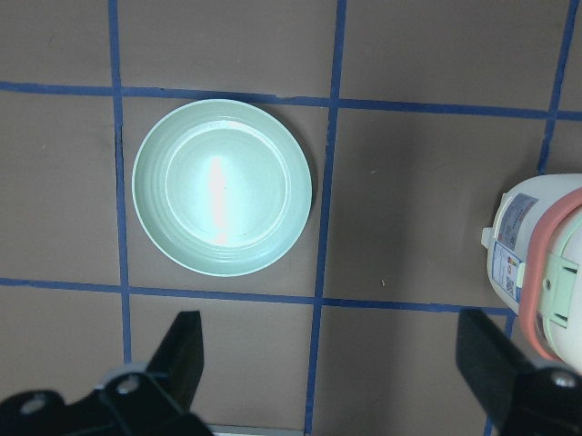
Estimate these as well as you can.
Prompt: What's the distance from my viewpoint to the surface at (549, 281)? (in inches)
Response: 13.3 inches

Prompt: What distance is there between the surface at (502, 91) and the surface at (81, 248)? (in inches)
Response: 20.5 inches

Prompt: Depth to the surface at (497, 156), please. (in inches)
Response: 18.7 inches

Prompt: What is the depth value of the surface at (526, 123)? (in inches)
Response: 18.4 inches

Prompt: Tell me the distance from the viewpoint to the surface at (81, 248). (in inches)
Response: 20.0 inches

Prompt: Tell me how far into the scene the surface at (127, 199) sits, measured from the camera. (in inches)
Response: 19.5 inches

